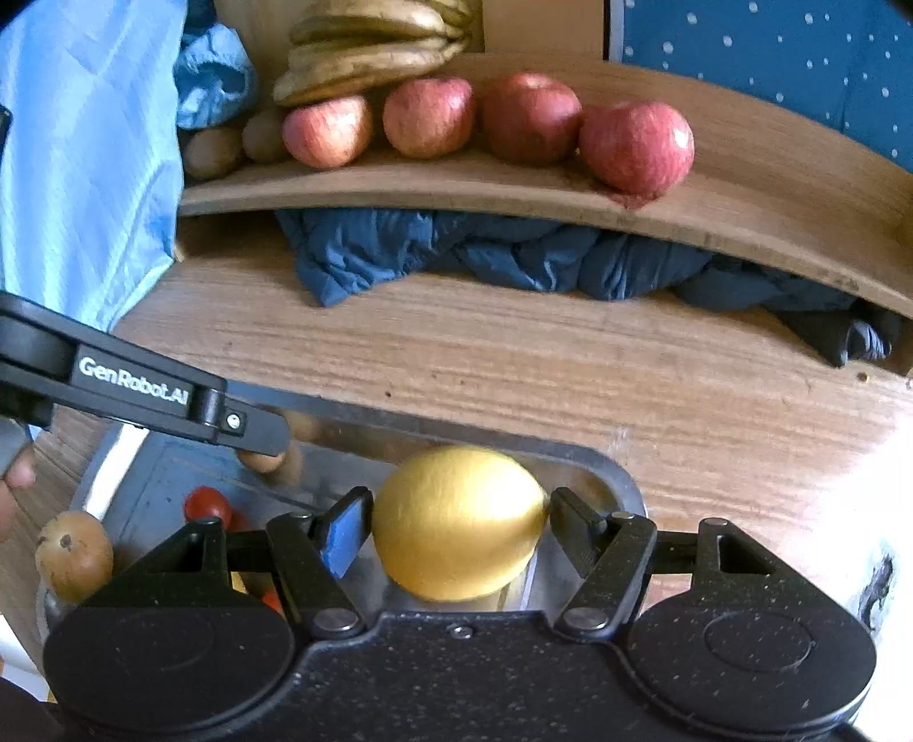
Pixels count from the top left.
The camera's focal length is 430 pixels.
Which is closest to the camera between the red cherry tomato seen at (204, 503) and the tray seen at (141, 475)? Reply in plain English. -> That's the red cherry tomato.
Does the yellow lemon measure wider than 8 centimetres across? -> No.
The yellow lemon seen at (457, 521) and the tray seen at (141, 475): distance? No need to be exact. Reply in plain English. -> Close to 22 centimetres.
